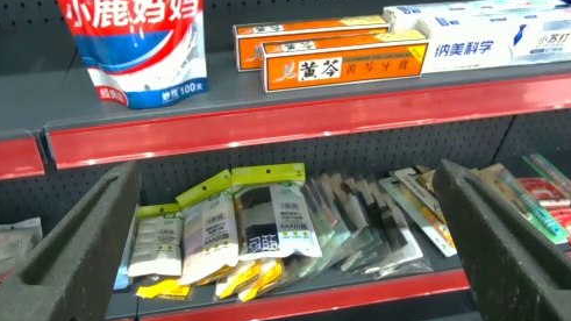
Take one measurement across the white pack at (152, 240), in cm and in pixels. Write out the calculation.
Real size ≈ 8.7 cm
Edge pixels: (135, 240), (180, 240)
Size in the image = 180 - 135 = 45 px
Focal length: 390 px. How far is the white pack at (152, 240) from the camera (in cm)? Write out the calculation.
Distance from the camera = focal length · real size / size in the image = 390 · 8.7 / 45 = 75.4 cm
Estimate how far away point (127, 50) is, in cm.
37.5
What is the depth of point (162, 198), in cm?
86.2
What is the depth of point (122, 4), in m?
0.361
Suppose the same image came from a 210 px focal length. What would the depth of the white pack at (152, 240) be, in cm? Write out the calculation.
Distance from the camera = focal length · real size / size in the image = 210 · 8.7 / 45 = 40.6 cm
